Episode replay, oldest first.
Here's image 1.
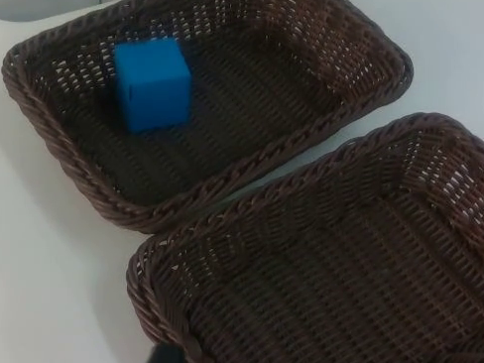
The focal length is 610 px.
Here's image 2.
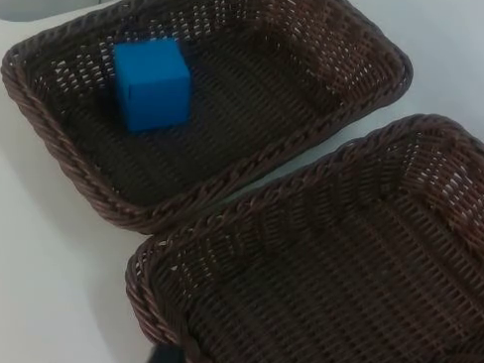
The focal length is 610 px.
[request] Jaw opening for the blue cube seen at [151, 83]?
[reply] 5.7 cm.
